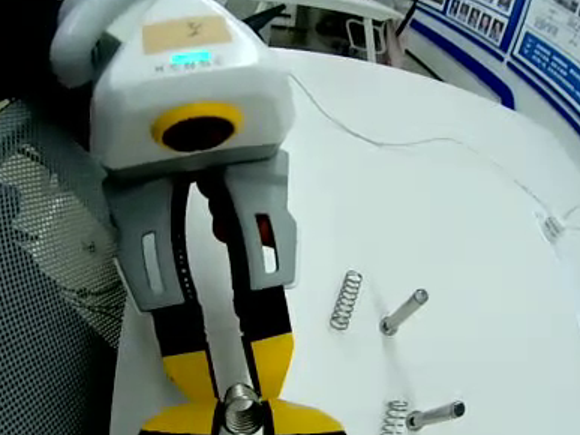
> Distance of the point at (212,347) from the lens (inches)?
8.4 inches.
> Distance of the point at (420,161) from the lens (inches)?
17.0 inches.
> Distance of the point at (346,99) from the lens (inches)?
20.5 inches.
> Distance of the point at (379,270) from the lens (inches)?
11.4 inches.
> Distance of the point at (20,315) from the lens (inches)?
5.8 inches.
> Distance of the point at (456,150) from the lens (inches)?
19.1 inches.
